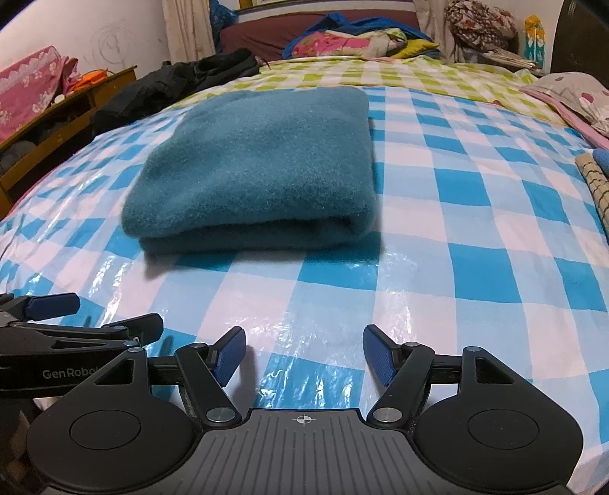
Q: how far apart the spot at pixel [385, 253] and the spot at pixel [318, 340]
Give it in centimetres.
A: 8.4 cm
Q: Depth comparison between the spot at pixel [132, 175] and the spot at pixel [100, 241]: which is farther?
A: the spot at pixel [132, 175]
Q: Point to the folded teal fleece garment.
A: [259, 171]
